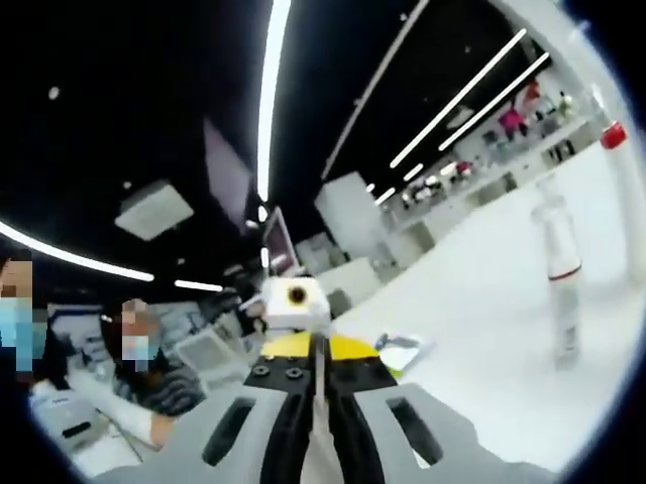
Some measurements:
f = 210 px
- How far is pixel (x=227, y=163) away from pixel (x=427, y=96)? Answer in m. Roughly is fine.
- 4.06 m
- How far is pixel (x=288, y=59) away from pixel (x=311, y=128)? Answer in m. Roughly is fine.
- 1.43 m
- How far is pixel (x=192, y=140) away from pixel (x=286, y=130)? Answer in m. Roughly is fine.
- 1.43 m
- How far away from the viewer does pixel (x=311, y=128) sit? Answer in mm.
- 3112 mm
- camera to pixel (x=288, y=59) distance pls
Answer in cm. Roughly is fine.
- 171 cm
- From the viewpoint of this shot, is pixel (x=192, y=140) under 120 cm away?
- nope
